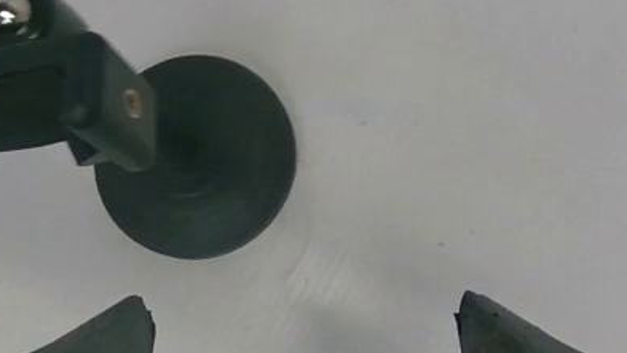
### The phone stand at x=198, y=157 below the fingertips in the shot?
No.

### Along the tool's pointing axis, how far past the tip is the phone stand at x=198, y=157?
16.1 cm.

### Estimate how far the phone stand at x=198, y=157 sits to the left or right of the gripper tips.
5.9 cm to the left, roughly.

